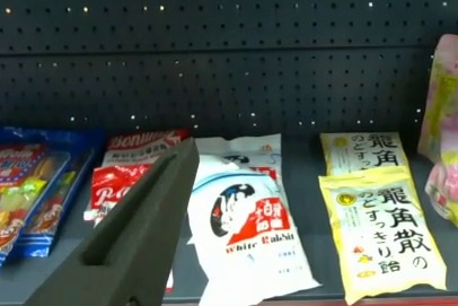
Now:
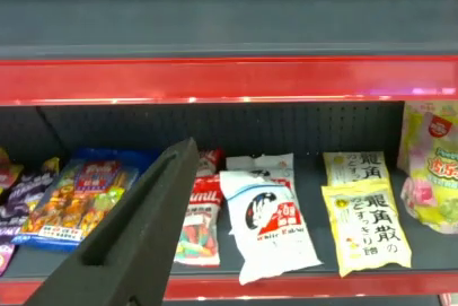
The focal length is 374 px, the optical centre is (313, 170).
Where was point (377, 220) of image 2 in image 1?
[396, 223]
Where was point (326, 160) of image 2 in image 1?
[324, 143]
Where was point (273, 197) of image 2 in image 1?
[250, 190]
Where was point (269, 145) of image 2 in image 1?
[248, 122]
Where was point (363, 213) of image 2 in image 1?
[377, 213]
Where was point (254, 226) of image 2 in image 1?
[222, 232]
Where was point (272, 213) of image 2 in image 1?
[248, 214]
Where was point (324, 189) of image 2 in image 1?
[322, 179]
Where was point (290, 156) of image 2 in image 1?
[277, 138]
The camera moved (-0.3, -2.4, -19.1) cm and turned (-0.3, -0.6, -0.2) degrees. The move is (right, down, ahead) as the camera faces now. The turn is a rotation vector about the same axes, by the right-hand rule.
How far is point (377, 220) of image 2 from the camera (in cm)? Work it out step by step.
In image 1: (396, 223)
Lens distortion: small
Corrected for the turn = (396, 223) rotated by (0.3, 0.6, 0.2) degrees = (400, 221)
Disparity in x = 400 - 377 = 23 px
Pixels from centre = 400 - 313 = 87 px
Depth = (focal length * move right - pixels from centre * move ahead) / disparity = (374 * (-0.3) - 87 * (-19.1)) / 23 = (-112.2 - (-1661.7)) / 23 = 1549.5 / 23 = 67.4 cm
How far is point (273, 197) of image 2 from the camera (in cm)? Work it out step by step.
In image 1: (250, 190)
Lens distortion: small
Corrected for the turn = (250, 190) rotated by (0.3, 0.6, 0.2) degrees = (254, 188)
Disparity in x = 254 - 273 = -19 px
Pixels from centre = 254 - 313 = -59 px
Depth = (focal length * move right - pixels from centre * move ahead) / disparity = (374 * (-0.3) - (-59) * (-19.1)) / (-19) = (-112.2 - 1126.9) / (-19) = -1239.1 / (-19) = 65.2 cm
